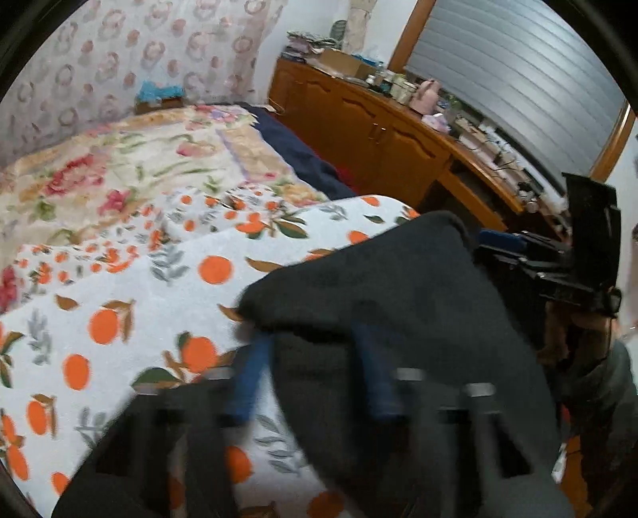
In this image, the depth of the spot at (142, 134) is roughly 66.1 cm.
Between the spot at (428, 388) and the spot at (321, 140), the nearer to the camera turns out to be the spot at (428, 388).
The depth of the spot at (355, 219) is 22.4 cm.
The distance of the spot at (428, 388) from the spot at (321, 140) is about 160.0 cm.
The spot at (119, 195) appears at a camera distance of 46.7 cm.
